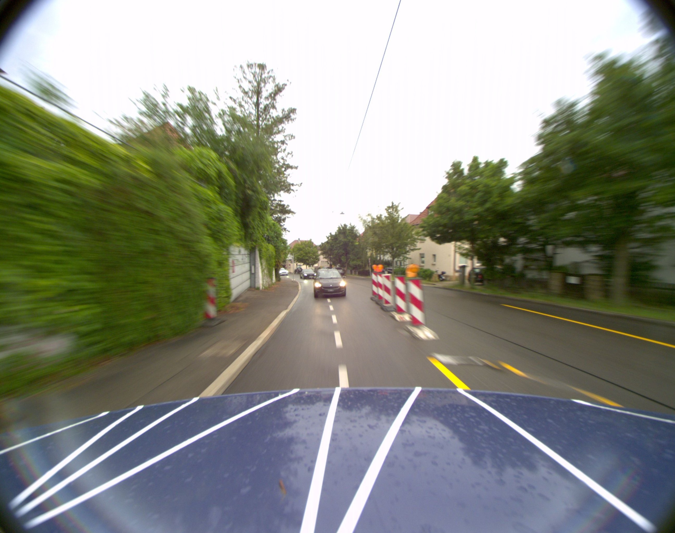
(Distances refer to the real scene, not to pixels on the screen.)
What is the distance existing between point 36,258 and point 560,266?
20.4 meters

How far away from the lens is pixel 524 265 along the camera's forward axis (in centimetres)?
1624

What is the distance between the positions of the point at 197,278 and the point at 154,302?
110cm

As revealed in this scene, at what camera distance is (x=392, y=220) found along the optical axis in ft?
82.3

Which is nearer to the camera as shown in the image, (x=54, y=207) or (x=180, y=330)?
(x=54, y=207)

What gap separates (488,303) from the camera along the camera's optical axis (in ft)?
32.7

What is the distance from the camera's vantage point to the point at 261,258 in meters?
14.2

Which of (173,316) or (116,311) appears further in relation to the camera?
(173,316)

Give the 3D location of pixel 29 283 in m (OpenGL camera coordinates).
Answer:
(-3.77, -0.17, -2.89)

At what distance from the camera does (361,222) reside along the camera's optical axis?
41607 millimetres

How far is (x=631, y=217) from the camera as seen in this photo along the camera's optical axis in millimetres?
6903

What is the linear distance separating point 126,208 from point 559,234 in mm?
12441

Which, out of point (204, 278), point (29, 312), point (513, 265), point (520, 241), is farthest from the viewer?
point (513, 265)

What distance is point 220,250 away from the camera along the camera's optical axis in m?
7.14

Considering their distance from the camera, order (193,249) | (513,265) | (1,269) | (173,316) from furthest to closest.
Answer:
(513,265) > (193,249) > (173,316) > (1,269)

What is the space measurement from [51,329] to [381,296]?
8.28 m

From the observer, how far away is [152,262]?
4.20 m

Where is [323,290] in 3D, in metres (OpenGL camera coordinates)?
(-0.78, -1.06, -11.69)

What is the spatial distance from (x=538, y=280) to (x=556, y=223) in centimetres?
597

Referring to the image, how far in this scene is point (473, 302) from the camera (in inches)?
399

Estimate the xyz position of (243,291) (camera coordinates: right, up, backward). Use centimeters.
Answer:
(-480, -111, -1194)

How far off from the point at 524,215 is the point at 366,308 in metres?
9.57

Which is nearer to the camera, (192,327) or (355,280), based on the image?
(192,327)
